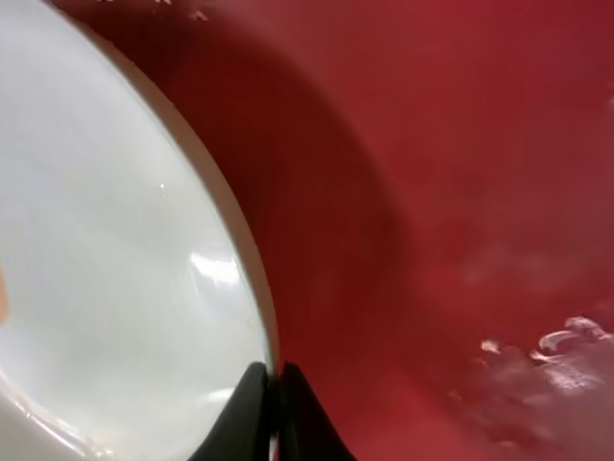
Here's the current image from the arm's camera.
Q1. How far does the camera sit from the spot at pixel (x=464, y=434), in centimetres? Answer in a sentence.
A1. The distance from the camera to the spot at pixel (x=464, y=434) is 13.5 cm.

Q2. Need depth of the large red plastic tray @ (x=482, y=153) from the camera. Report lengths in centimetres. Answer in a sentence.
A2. The range from the camera to the large red plastic tray @ (x=482, y=153) is 10.3 cm.

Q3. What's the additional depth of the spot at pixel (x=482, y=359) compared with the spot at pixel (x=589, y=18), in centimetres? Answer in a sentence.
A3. The depth of the spot at pixel (x=482, y=359) exceeds that of the spot at pixel (x=589, y=18) by 3.4 cm.

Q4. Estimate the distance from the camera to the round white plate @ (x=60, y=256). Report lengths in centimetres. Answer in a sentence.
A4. The range from the camera to the round white plate @ (x=60, y=256) is 11.7 cm.

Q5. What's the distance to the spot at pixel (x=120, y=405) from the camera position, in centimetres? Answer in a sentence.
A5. In camera coordinates, the spot at pixel (x=120, y=405) has a depth of 13.3 cm.

